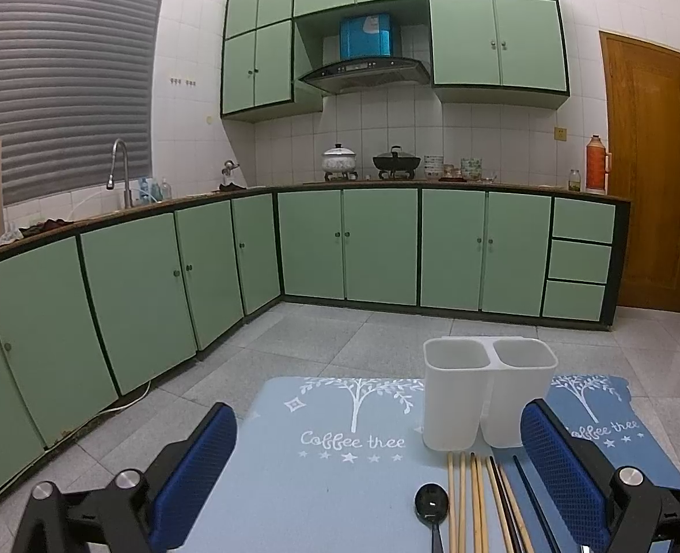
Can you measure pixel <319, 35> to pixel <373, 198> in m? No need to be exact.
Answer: approx. 1.5 metres
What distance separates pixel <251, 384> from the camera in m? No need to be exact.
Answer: approx. 1.4 metres
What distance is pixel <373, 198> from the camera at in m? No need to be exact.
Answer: approx. 2.0 metres
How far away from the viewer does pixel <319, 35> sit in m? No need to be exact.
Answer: approx. 2.3 metres
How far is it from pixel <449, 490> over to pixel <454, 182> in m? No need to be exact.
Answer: approx. 1.7 metres
